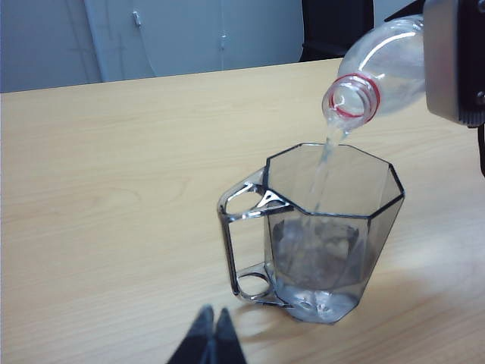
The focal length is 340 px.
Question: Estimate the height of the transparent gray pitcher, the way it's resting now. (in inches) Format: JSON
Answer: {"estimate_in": 4.1}

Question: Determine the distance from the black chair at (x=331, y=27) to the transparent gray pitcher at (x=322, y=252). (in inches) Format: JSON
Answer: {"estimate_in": 58.1}

